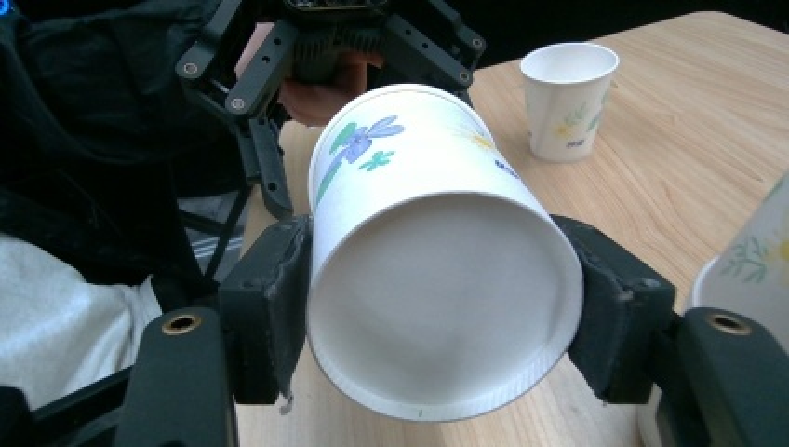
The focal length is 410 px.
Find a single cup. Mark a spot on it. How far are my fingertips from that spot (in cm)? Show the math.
Where the fingertips would meet: at (425, 246), depth ~ 11.2 cm
Single cup: at (566, 97), depth ~ 30.5 cm
Ahead = object depth - fingertip depth = 30.5 - 11.2 = 19.3 cm
Right of the fingertips ~ 12.2 cm
Down from the fingertips ~ -10.1 cm
Total distance = sqrt(ahead**2 + right**2 + down**2) = sqrt(19.3**2 + 12.2**2 + (-10.1)**2) = 25.0 cm
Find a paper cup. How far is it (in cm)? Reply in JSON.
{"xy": [438, 280], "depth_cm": 7.6}
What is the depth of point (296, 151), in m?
0.46
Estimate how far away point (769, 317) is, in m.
0.11
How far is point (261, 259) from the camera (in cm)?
7.6
